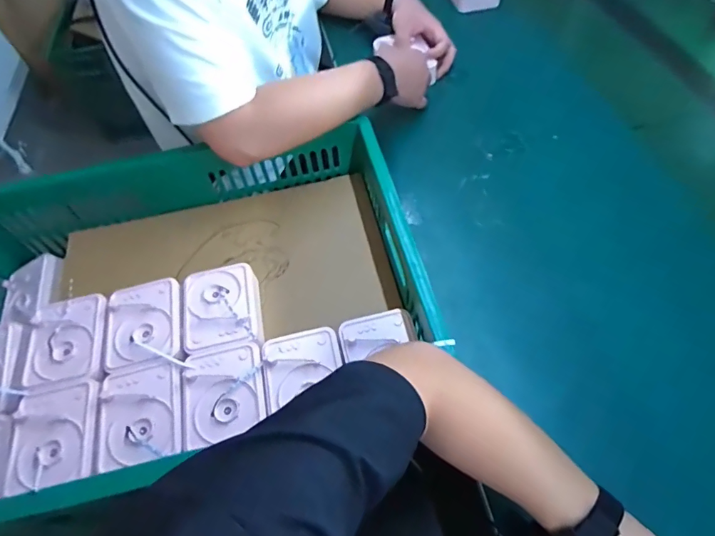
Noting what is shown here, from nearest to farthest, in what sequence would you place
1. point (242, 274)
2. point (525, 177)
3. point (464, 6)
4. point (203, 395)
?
point (203, 395)
point (242, 274)
point (525, 177)
point (464, 6)

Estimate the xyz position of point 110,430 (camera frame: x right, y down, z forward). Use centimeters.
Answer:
(-29.0, 19.1, 51.6)

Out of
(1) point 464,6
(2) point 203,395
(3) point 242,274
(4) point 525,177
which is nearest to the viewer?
(2) point 203,395

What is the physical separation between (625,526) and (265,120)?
57.9 cm

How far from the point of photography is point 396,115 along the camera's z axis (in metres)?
0.77

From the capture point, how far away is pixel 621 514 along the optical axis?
33.5 centimetres

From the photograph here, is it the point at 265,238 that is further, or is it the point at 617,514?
the point at 265,238

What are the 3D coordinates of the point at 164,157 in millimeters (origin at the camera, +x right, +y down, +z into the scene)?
(-312, -178, 706)

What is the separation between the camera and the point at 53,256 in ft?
2.41

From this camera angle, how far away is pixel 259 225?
0.72 metres

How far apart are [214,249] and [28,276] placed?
308mm

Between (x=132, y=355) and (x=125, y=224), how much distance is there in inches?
10.75

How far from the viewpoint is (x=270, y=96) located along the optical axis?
0.58 meters

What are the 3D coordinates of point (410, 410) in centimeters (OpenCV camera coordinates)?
(4.2, 11.2, 33.9)

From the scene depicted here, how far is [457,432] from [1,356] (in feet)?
2.00

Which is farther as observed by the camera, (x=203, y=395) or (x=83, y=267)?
(x=83, y=267)

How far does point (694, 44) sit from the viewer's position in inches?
37.94

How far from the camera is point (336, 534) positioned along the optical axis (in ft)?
0.82

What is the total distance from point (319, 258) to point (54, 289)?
1.370ft

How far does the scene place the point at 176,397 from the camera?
0.53 m

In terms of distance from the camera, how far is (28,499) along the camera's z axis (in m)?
0.42

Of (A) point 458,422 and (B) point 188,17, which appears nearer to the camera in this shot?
(A) point 458,422

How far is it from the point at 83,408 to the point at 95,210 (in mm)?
355
